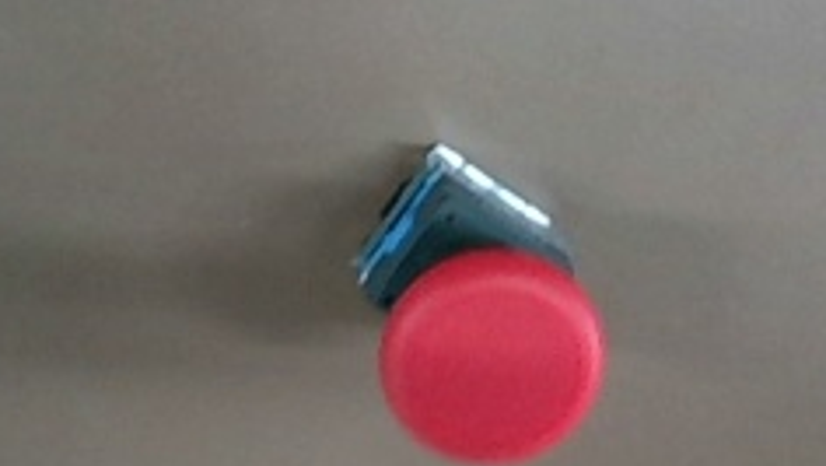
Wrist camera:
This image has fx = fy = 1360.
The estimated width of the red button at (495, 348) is 4 centimetres.
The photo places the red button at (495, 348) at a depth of 23 centimetres.
